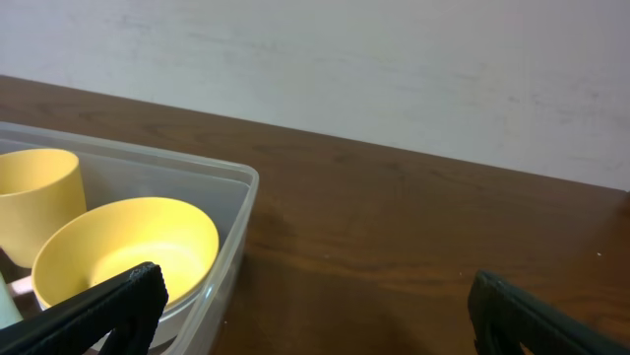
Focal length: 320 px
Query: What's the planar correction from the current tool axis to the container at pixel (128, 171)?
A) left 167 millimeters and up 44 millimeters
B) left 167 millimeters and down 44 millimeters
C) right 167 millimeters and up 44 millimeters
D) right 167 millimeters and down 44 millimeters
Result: B
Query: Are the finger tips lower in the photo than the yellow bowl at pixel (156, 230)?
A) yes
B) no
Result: A
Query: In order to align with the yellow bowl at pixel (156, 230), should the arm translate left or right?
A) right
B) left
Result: B
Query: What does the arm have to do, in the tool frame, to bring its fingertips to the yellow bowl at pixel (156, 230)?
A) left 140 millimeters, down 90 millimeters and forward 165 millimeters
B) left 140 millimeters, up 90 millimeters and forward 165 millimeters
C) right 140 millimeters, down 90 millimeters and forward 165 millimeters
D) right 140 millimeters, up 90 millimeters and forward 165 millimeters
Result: A
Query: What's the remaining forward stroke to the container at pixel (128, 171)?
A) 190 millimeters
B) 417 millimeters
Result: A
